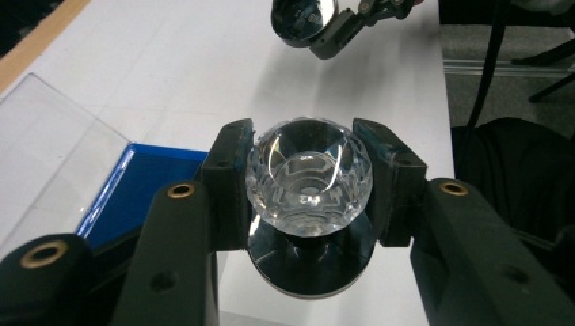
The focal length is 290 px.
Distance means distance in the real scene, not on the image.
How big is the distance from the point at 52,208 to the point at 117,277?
248mm

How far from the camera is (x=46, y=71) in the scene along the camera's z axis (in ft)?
1.193

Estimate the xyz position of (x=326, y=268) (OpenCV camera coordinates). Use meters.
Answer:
(0.014, 0.036, 0.100)

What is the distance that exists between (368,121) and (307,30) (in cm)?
13.9

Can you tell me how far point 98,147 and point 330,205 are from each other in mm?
276

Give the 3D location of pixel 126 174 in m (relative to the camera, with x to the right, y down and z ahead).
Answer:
(-0.132, 0.010, 0.242)

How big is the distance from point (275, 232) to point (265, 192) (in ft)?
0.062

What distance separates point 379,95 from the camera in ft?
0.906

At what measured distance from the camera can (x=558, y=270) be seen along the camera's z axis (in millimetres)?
66

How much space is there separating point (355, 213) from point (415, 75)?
24.3 cm

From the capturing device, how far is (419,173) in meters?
0.081

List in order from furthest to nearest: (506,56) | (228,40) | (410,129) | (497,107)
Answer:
(506,56) > (497,107) > (228,40) > (410,129)

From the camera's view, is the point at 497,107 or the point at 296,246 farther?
the point at 497,107

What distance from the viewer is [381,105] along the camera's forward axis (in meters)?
0.270

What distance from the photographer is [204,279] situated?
0.172 ft

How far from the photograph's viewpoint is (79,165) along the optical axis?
0.274 metres

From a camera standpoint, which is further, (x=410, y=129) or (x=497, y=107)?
(x=497, y=107)

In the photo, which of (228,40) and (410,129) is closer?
(410,129)

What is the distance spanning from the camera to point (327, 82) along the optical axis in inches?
11.58

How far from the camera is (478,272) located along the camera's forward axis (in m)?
0.052

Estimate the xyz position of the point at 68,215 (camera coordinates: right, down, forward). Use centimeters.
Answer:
(-18.5, 4.4, 24.6)

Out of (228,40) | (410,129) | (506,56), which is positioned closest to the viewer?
(410,129)

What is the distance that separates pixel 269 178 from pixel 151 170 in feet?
0.591
